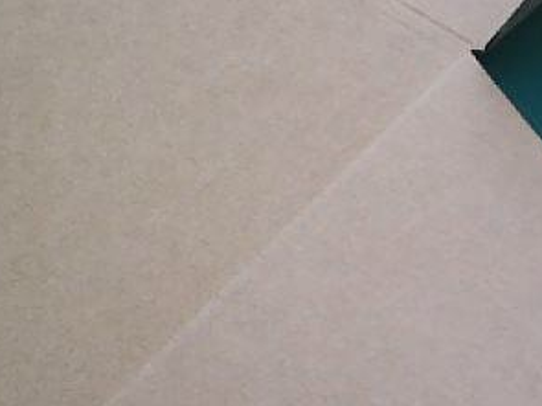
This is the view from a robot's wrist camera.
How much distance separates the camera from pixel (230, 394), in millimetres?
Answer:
The camera is 233 millimetres from pixel (230, 394).
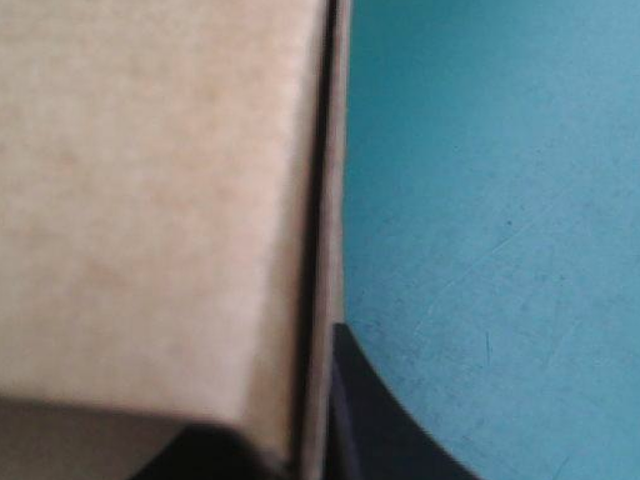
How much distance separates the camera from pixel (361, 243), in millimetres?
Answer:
The camera is 282 millimetres from pixel (361, 243).
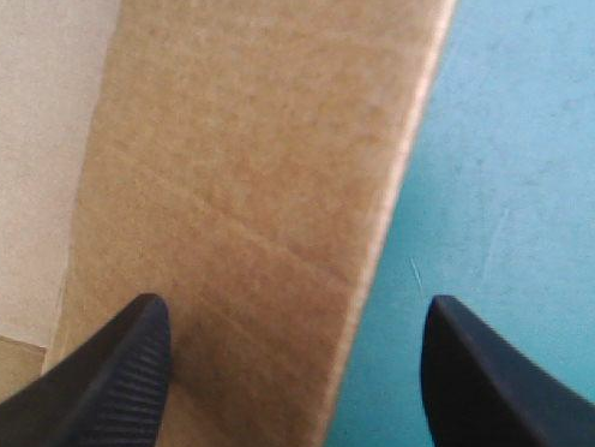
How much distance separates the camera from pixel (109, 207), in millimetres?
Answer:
The camera is 172 millimetres from pixel (109, 207).
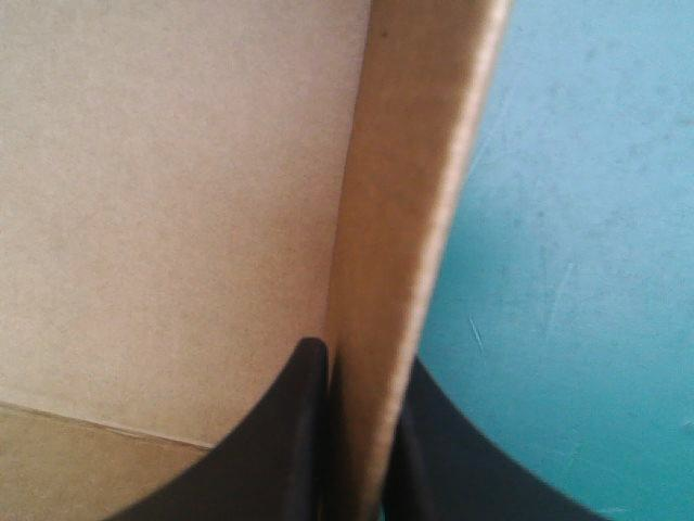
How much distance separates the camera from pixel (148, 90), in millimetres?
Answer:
The camera is 162 millimetres from pixel (148, 90).
